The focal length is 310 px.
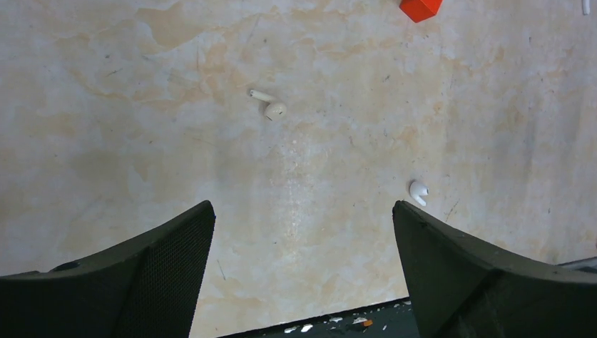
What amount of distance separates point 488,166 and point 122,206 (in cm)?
38.3

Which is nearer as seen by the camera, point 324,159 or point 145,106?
point 145,106

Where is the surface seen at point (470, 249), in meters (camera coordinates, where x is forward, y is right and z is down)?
(0.088, 0.050, 0.023)

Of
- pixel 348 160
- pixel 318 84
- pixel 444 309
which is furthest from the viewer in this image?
pixel 348 160

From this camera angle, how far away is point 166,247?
0.097 m

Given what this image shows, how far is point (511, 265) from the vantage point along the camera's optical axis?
0.072 metres

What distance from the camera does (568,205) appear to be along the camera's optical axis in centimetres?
44.4

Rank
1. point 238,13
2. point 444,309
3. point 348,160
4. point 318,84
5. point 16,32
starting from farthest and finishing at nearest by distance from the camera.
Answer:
point 348,160
point 318,84
point 238,13
point 16,32
point 444,309

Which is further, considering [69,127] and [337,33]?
[337,33]

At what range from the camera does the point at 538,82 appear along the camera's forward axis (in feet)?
1.256

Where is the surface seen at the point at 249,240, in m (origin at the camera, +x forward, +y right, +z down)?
(0.258, -0.041, 0.060)

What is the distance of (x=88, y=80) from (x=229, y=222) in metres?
0.139

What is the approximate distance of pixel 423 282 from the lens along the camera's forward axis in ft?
0.363

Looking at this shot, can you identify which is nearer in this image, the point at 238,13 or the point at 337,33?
the point at 238,13

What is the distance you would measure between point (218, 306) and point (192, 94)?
0.561ft

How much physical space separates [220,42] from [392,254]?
26.0 cm

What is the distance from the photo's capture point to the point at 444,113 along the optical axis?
1.070ft

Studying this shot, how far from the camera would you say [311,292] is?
288 millimetres

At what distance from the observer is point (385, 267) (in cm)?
32.0

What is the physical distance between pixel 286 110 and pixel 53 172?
0.167 meters

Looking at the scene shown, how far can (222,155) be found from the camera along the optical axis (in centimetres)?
24.1

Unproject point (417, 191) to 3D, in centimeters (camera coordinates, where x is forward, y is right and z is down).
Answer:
(31.8, 12.4, 2.3)

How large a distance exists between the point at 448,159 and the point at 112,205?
0.322 meters
